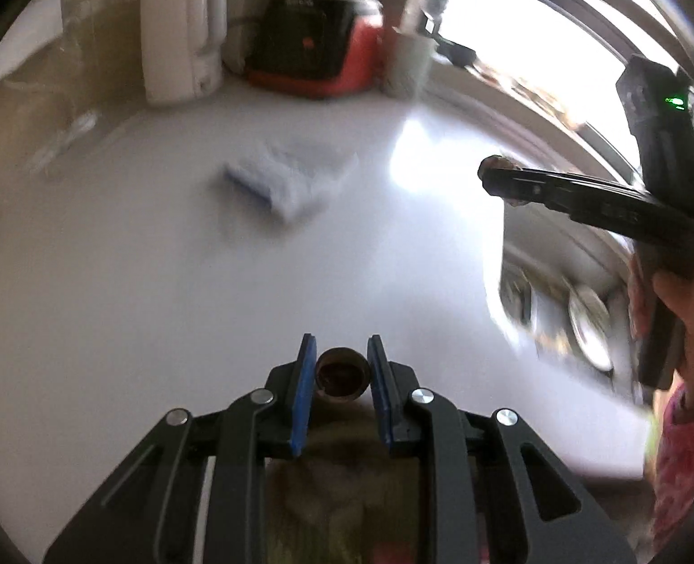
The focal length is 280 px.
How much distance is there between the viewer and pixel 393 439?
0.064 metres

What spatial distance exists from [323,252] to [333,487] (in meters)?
0.168

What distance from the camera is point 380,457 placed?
14.6 cm

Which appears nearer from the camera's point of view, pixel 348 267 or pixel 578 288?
pixel 348 267

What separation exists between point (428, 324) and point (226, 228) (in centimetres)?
17.8

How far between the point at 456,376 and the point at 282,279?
0.145 metres

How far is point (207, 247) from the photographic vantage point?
0.199m

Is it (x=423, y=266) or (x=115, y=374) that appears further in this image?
(x=423, y=266)

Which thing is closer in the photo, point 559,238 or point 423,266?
point 423,266

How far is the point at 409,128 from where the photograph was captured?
36.5 cm

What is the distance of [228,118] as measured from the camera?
0.309 metres

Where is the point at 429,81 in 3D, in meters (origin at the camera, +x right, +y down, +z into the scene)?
(0.176, -0.419, 0.450)

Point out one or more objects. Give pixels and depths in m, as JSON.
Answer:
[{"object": "small dark hollow shell", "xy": [343, 372], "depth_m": 0.116}]

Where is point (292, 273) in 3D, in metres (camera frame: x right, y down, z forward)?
(-0.040, -0.006, 0.200)

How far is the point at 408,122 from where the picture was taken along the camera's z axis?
376 mm

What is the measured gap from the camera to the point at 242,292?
0.185 m

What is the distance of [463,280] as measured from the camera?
0.748 feet

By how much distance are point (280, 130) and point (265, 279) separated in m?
0.221
